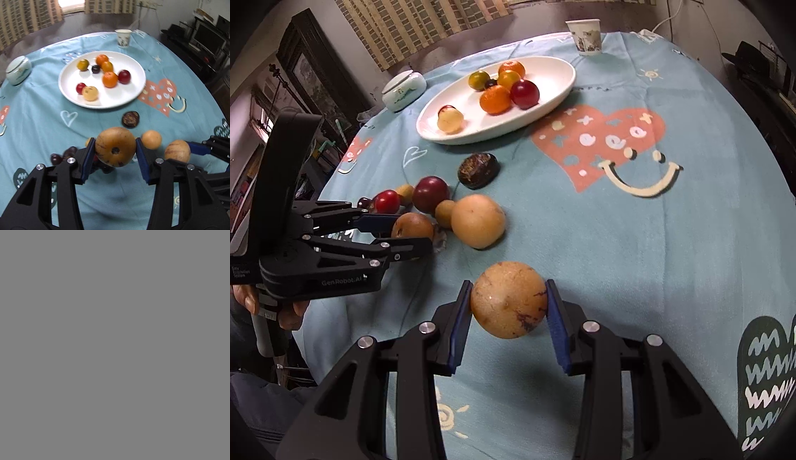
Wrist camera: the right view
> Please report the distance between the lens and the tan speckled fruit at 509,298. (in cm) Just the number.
9.6
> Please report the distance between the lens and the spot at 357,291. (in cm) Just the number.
10.3
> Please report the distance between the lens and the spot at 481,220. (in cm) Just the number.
16.3
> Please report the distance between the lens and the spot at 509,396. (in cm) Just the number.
11.7
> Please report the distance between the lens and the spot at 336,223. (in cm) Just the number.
14.8
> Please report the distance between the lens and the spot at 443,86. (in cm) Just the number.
45.1
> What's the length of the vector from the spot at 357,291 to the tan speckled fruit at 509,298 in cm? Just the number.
9.1
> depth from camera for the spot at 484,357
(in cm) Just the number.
13.7
